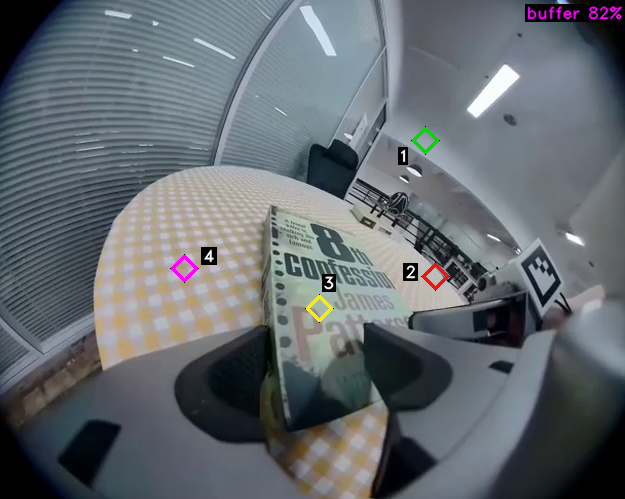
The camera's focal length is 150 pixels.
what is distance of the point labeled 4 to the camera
0.12 meters
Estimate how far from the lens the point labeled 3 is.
0.11 meters
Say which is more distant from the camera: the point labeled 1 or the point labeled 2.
The point labeled 1
